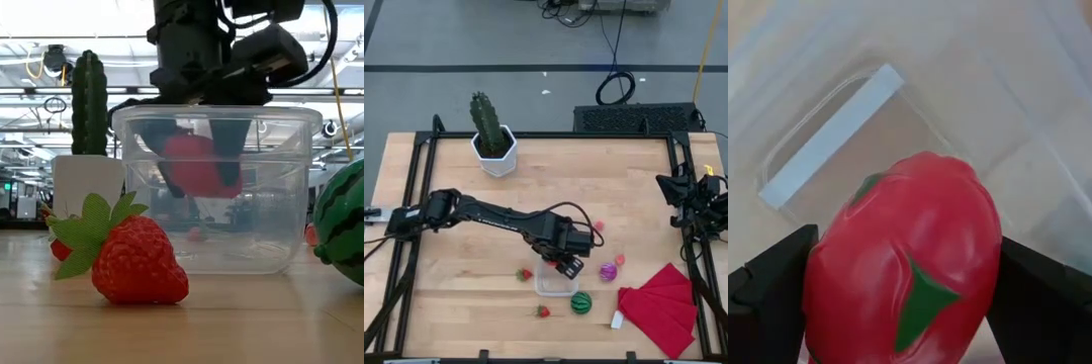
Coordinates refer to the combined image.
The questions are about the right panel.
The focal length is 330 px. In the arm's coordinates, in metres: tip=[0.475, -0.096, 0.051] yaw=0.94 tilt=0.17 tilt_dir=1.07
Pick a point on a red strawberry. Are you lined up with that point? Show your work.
Red strawberry: pixel (903, 268)
Spot straight below the gripper: (896, 242)
Error right in the image ≈ -0.007 m, after correcting for the viewing angle (in raw pixels, the point is right of the landing spot)
Error up in the image ≈ 0.012 m, after correcting for the viewing angle (in raw pixels, the point is below the landing spot)
Image right, in the arm's axes = (cos(yaw), sin(yaw)) = (cos(0.94), sin(0.94)) = (0.590, 0.808)
Image up, in the arm's axes = (-sin(yaw), cos(yaw)) = (-0.808, 0.590)
Move = error right × image right + error up × image up = -0.007 × (0.590, 0.808) + 0.012 × (-0.808, 0.590) = (-0.014, 0.001) m
Goal = tip + move = (0.475, -0.096) + (-0.014, 0.001) = (0.461, -0.095) m
Distance to move = √((-0.014)² + 0.001²) = 0.014 m
Lined up (within 0.02 m)? 0.014 < 0.02, so yes
